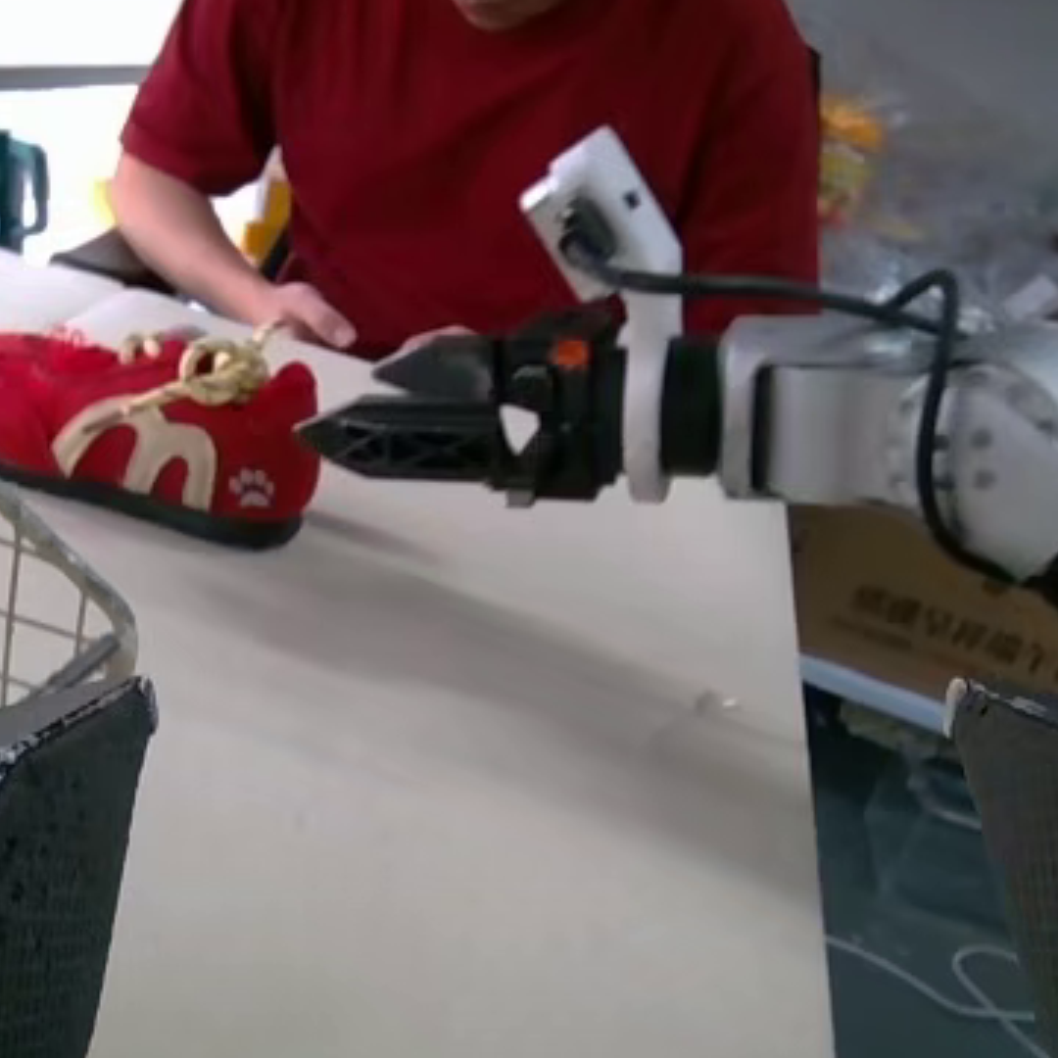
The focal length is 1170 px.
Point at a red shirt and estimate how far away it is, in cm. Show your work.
Location: (471, 80)
Opposite edges: (124, 135), (818, 135)
Span in pixels = 818 − 124 = 694 px
Physical span ≈ 57.0 cm
Depth = focal length × physical span / span in pixels = 1170 × 57.0 / 694 = 96.1 cm
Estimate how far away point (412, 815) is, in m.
0.340
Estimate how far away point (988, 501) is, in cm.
34.8
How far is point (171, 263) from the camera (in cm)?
97.9
